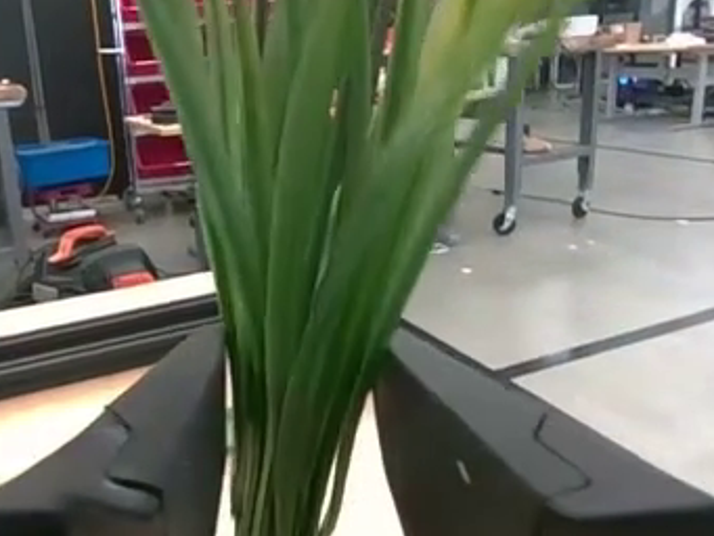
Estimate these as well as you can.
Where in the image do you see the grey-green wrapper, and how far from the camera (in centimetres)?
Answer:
I can't find the grey-green wrapper in this picture.
Locate the green stems and estimate the distance from the camera (centimetres).
Answer:
298,275, 9.2 centimetres
Could you work out the distance between the spot at 285,352 and the spot at 627,101?
Answer:
666.3 centimetres
So how far away from us is the spot at 365,174 in this picture?
Answer:
9.0 centimetres
